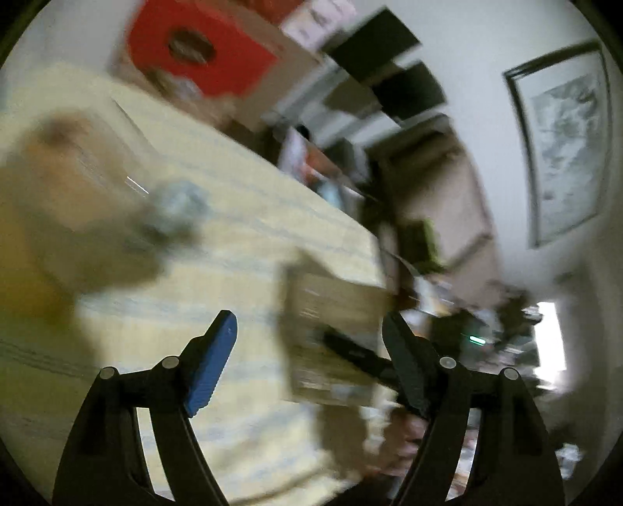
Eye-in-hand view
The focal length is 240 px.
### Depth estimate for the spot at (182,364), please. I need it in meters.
0.072m

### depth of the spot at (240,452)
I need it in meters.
0.134m

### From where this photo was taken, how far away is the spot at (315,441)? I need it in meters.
0.185m

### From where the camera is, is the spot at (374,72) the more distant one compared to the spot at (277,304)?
yes

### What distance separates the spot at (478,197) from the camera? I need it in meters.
0.958m

